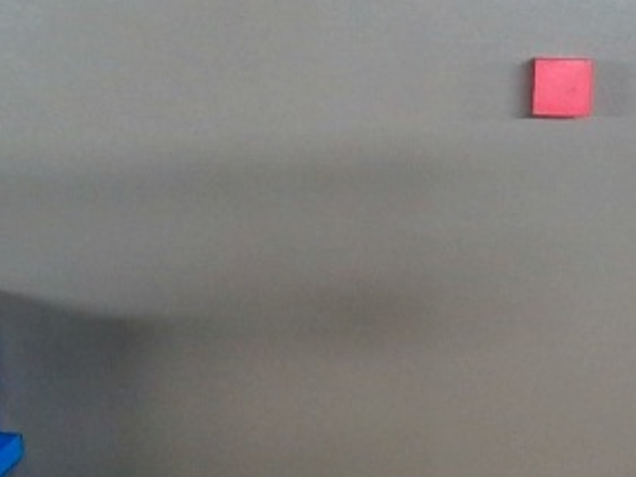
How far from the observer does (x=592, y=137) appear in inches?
21.58

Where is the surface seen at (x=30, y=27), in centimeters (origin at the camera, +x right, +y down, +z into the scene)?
(-18.8, -14.1, 61.1)

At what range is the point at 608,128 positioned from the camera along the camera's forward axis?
0.545 m

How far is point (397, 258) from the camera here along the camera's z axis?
0.596 m

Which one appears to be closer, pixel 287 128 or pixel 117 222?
pixel 287 128

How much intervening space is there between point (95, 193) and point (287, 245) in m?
0.138

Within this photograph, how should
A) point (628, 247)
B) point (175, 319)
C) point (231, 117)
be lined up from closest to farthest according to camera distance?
point (628, 247) → point (231, 117) → point (175, 319)

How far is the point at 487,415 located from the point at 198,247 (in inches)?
9.22

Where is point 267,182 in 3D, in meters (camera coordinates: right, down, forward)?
(-0.032, -0.038, 0.602)

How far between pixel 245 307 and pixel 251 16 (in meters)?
0.200

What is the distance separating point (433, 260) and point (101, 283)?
235mm

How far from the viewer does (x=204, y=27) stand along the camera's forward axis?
58.6 centimetres

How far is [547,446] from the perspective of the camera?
604 millimetres

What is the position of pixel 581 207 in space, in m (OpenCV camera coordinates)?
(0.175, -0.021, 0.560)

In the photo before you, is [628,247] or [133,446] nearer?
[628,247]

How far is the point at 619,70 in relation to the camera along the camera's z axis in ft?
1.753

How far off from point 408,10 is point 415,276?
0.586ft

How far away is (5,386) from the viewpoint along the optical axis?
2.229ft

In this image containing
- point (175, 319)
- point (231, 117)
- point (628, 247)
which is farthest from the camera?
point (175, 319)

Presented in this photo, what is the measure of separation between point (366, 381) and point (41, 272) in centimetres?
24.2

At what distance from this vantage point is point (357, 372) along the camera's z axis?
0.621m

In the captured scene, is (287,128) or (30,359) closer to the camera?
(287,128)

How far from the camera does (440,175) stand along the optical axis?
576 mm
